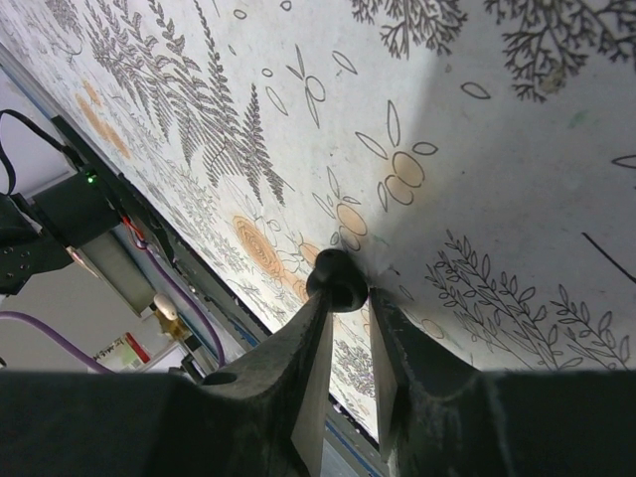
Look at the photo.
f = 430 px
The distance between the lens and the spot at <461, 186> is 8.9 cm.
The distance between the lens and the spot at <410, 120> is 8.9 cm.
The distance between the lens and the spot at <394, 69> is 8.5 cm.
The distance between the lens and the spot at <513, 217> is 8.3 cm.
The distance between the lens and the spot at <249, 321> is 35.1 cm.
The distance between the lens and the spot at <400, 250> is 12.2 cm.
